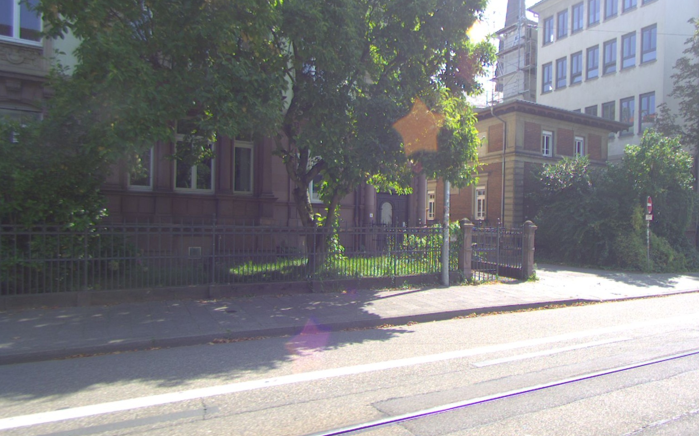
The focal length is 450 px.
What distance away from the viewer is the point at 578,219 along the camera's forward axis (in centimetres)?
1843

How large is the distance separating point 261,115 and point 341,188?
426cm

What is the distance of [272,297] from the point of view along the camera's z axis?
9446 mm

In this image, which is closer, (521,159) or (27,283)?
(27,283)

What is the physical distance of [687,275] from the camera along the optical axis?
47.9 ft

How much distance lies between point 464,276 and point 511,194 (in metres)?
11.5

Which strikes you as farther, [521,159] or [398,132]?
[521,159]

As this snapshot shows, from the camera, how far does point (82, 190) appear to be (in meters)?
8.50

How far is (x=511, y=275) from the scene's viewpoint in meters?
13.4

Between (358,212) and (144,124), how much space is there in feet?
35.0

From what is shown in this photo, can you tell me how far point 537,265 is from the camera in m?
16.4

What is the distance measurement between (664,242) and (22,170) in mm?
20059

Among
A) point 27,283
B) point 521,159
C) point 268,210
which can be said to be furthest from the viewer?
point 521,159

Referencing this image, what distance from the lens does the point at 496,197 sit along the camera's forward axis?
23012 millimetres

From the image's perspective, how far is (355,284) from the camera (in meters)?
10.7

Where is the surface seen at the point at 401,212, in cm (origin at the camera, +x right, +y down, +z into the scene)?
(216, -20, 1841)

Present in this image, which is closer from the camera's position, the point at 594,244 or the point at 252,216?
the point at 252,216

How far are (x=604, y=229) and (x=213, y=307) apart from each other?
52.8 ft

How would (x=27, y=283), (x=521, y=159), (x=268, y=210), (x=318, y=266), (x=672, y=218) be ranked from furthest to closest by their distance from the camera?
(x=521, y=159)
(x=672, y=218)
(x=268, y=210)
(x=318, y=266)
(x=27, y=283)

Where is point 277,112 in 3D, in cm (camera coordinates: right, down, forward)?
(-122, -174, 792)

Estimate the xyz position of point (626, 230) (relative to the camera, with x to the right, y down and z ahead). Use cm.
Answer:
(1108, 49, 1731)

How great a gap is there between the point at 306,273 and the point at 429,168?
431 centimetres

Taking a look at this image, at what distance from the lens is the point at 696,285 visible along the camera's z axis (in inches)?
516
